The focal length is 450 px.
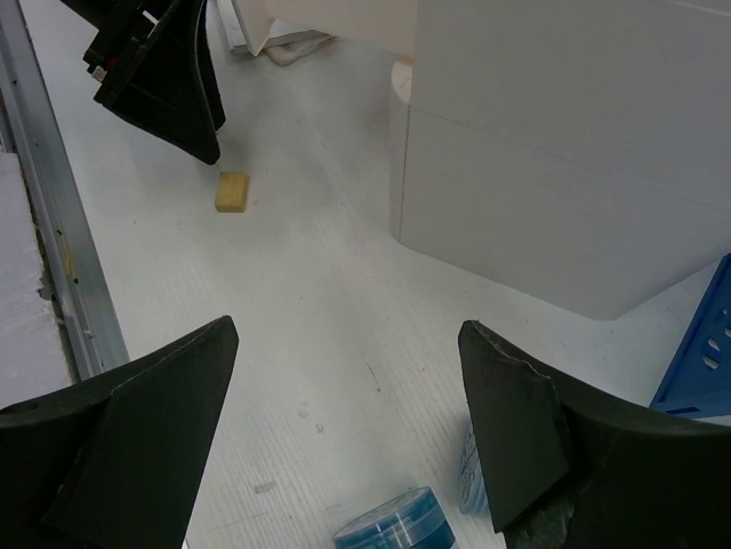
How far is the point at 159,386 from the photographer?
0.10 metres

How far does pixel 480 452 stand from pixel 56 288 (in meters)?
0.37

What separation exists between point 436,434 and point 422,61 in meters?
0.23

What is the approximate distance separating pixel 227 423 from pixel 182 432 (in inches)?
8.57

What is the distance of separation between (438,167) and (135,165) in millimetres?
287

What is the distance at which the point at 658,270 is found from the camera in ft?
0.81

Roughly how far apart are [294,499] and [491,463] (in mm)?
215

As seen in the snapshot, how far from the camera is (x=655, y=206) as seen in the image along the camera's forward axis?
0.677 feet

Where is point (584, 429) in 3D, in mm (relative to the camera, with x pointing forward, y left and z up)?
(69, -34, -23)

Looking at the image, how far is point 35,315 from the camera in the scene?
0.34 m

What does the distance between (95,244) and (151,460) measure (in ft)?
1.10

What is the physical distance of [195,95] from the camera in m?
0.30

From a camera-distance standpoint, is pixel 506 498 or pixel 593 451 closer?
pixel 593 451

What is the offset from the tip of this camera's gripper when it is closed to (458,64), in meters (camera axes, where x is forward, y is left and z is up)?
(0.036, -0.045, 0.107)

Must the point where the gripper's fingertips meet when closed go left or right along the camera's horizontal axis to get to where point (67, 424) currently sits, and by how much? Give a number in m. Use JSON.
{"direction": "left", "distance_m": 0.038}

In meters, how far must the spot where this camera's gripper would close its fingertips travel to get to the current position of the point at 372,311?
0.19

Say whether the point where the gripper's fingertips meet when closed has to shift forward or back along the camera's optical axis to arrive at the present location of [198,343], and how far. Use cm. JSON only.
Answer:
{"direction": "back", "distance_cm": 3.2}

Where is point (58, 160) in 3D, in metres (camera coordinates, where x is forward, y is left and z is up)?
(0.406, 0.282, 0.111)

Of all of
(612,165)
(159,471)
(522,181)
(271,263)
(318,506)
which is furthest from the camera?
(271,263)

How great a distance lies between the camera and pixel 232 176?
0.37 m

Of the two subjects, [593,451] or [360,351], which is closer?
[593,451]

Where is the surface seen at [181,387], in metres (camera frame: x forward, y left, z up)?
(0.106, 0.044, -0.025)

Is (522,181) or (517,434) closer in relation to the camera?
(517,434)

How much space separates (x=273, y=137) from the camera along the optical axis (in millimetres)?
399

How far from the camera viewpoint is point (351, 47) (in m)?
0.43

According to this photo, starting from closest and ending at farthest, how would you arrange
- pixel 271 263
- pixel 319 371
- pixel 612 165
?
1. pixel 612 165
2. pixel 319 371
3. pixel 271 263

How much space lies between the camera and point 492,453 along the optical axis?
4.50 inches
